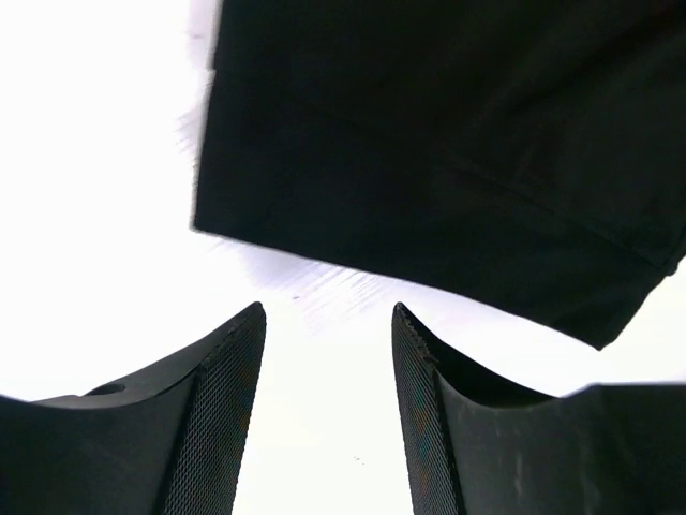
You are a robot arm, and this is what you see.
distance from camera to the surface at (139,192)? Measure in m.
0.185

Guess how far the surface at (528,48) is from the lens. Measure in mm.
195

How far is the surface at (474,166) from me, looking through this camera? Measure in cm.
20.4

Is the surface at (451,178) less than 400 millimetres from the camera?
Yes

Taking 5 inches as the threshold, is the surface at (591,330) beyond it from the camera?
Yes

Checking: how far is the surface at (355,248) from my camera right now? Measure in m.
0.213

